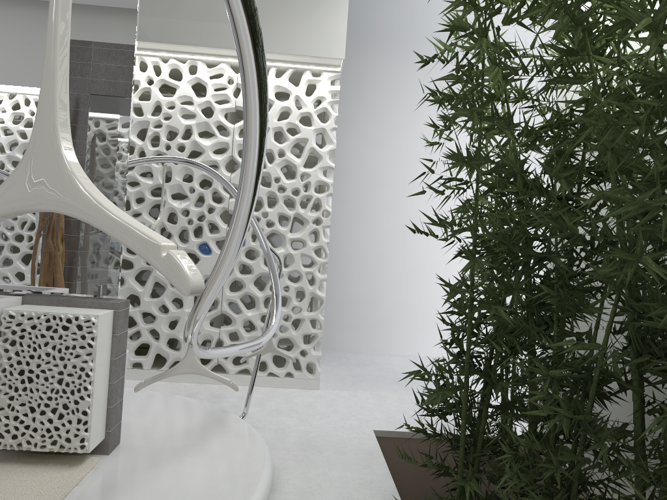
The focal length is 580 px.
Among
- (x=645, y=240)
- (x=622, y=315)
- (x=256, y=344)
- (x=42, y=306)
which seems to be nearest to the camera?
(x=645, y=240)

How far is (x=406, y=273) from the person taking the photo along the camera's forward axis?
26.2 feet

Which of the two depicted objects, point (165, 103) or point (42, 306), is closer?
point (42, 306)

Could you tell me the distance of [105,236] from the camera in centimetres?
332

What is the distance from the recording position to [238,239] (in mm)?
1793

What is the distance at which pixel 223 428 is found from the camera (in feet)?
12.5

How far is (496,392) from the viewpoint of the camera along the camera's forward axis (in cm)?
282

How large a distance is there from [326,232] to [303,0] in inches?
85.6

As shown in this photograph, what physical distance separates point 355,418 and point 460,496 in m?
1.81

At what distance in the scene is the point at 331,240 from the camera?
7.91 meters

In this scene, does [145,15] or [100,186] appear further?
[145,15]

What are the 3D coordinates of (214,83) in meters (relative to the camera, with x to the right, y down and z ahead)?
(-1.15, -1.61, 5.57)

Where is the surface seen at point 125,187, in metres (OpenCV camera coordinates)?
(-1.20, -0.36, 3.32)

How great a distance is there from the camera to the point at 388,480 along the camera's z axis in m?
3.51

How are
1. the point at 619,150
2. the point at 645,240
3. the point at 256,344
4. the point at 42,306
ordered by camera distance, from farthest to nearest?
the point at 256,344 > the point at 42,306 > the point at 645,240 > the point at 619,150

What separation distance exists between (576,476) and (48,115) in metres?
2.46

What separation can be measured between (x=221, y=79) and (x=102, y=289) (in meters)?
2.97

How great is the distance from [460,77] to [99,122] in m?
2.06

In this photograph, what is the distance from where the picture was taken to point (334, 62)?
217 inches

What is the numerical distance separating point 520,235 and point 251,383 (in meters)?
2.40

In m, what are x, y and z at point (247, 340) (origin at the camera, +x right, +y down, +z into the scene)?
(-0.83, 0.88, 5.61)

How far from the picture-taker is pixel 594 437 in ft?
7.09

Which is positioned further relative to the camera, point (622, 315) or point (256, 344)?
point (256, 344)
